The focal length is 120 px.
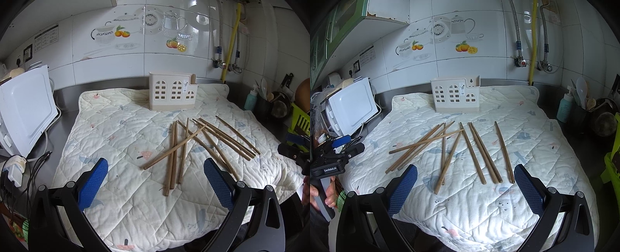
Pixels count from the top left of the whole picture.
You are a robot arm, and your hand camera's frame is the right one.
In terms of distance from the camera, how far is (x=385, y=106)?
0.650 meters

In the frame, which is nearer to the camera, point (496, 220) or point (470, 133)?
point (496, 220)

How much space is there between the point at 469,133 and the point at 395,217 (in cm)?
30.3

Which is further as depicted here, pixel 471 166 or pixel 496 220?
pixel 471 166

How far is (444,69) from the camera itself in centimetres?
51.5

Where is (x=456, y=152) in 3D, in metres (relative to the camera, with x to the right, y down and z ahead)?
(-0.021, 0.052, 0.300)

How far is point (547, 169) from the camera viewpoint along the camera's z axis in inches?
8.64

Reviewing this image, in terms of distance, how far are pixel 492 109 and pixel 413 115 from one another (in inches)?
13.86

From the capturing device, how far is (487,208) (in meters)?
0.174

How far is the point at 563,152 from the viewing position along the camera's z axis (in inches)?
9.74

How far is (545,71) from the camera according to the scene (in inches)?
16.10

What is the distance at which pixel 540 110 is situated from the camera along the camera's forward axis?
1.496 feet

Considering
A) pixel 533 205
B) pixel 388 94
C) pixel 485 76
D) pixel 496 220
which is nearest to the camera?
pixel 533 205

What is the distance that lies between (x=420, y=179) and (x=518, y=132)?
30.3 cm

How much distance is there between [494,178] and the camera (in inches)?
8.85

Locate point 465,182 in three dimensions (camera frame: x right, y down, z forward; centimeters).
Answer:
(0.1, 10.2, 22.7)

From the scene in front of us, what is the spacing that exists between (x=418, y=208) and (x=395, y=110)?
0.570 m
